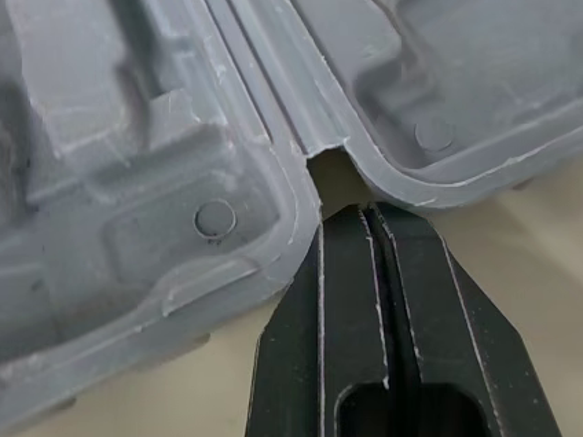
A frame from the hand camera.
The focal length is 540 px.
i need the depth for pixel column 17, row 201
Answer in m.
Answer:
0.110 m
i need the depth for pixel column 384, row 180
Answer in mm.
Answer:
88 mm
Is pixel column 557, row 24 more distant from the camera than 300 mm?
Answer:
no
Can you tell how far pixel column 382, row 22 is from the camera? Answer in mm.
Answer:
104 mm
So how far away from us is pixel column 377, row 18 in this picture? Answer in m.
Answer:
0.104 m
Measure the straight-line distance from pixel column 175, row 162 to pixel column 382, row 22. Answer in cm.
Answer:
4.9 cm
